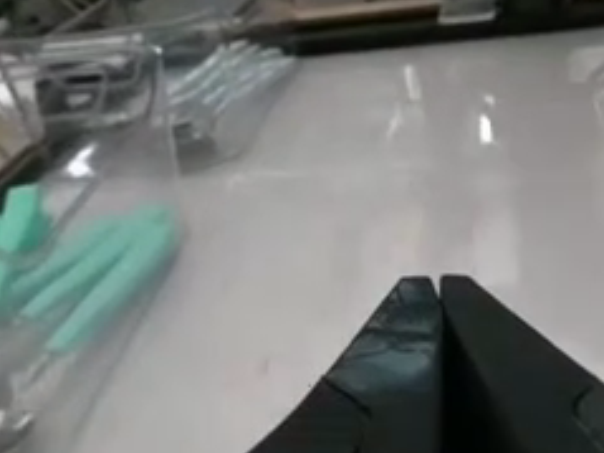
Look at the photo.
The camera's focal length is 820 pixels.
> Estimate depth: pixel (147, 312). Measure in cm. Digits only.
43.1
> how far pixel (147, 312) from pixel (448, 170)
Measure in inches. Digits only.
7.9
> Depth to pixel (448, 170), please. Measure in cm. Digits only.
50.5
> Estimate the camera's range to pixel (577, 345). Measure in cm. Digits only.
34.4
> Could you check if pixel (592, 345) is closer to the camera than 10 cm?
No.
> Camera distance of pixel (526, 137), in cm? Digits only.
52.3
